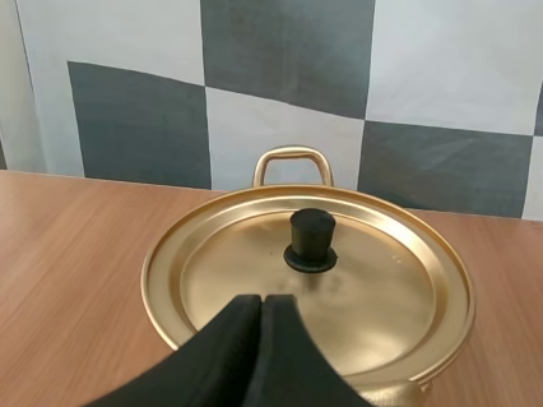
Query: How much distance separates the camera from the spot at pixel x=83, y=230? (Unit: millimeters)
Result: 411 millimeters.
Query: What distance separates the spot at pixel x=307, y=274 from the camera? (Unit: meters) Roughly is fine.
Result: 0.25 meters.
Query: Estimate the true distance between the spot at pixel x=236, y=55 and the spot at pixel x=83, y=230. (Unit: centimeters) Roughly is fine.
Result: 20 centimeters.
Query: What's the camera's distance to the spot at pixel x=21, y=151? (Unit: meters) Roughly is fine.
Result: 0.56 meters.
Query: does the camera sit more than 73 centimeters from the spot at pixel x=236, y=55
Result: No.
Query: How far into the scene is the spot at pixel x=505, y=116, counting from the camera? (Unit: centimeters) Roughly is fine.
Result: 42 centimeters.
